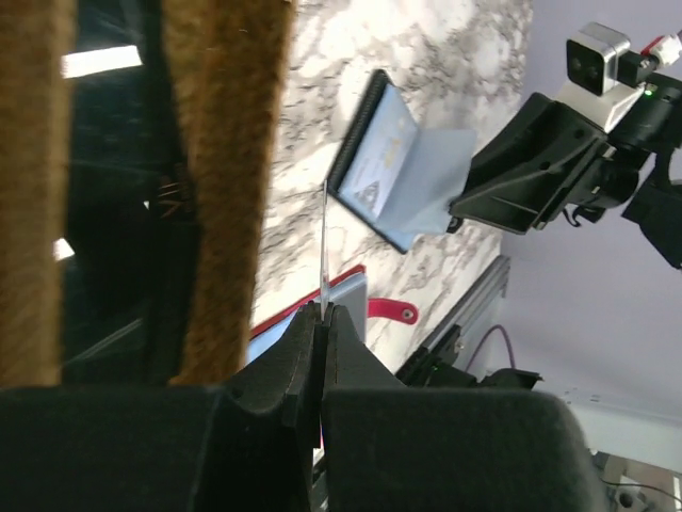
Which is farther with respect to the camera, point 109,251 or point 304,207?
point 304,207

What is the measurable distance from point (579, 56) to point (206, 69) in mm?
285

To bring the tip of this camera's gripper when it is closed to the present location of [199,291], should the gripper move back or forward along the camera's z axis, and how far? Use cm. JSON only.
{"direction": "forward", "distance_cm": 7.4}

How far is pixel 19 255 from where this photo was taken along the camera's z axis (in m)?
0.137

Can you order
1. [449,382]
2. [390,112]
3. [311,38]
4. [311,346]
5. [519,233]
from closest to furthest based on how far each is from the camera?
[311,346] → [311,38] → [390,112] → [519,233] → [449,382]

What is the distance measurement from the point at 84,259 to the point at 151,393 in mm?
171

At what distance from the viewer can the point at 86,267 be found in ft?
0.578

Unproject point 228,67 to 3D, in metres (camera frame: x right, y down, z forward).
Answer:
(-0.054, -0.090, 0.192)

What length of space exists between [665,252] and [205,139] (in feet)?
1.281

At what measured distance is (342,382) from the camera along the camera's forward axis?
0.259 feet

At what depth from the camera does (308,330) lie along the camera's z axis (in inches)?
4.46

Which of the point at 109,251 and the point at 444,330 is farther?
the point at 444,330

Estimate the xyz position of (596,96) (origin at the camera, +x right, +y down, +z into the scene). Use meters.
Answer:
(0.201, -0.131, 0.330)

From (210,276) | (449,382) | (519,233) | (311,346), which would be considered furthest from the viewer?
(449,382)

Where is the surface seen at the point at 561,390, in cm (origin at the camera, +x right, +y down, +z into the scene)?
(25.9, 15.5, 49.5)

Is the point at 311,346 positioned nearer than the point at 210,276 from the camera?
Yes

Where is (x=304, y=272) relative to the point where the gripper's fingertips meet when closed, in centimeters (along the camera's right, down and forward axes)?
(-2.4, -1.0, 16.8)

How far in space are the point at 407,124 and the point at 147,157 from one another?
23.0 centimetres

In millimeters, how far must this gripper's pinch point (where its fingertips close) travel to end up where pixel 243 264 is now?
62

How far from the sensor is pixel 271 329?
11.63 inches

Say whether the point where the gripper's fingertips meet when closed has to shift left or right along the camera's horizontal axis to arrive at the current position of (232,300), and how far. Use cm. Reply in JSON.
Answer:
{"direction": "left", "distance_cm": 4.7}

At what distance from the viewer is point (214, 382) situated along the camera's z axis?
215mm

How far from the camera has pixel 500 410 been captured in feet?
0.106

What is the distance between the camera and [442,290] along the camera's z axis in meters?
0.563

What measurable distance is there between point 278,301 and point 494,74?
1.308ft

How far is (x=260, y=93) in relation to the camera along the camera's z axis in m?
0.178

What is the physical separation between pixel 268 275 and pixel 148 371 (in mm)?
99
